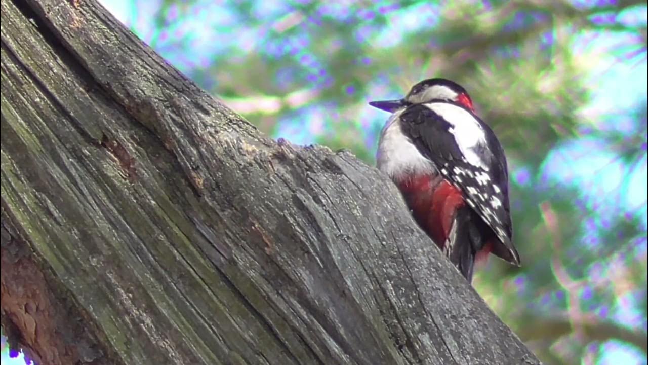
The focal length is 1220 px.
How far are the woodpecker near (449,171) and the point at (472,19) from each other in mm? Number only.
367

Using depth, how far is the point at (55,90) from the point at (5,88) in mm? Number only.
20

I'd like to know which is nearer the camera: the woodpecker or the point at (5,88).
point at (5,88)

